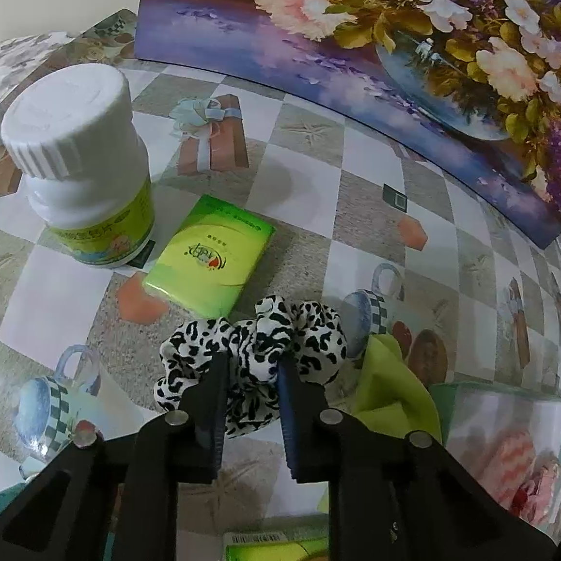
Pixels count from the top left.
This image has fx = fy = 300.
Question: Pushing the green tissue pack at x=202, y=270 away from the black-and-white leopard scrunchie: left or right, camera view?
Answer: left

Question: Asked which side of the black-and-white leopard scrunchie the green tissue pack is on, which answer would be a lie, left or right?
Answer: right

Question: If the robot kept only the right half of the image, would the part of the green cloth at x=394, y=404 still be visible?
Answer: yes

